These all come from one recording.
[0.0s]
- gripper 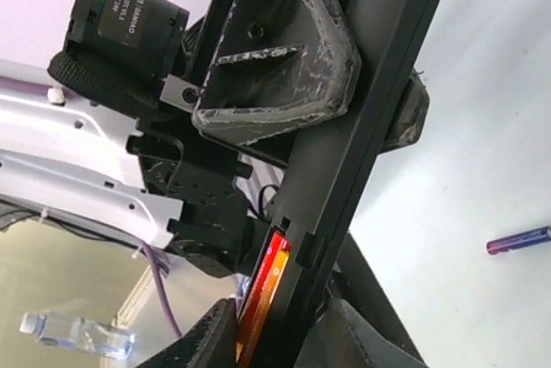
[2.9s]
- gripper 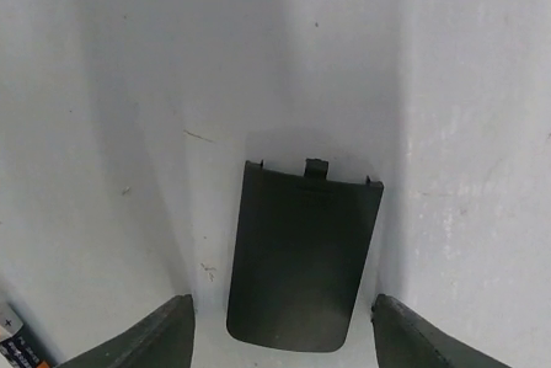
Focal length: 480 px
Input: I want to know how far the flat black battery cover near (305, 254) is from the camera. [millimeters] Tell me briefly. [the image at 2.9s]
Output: Looks like 138 mm.
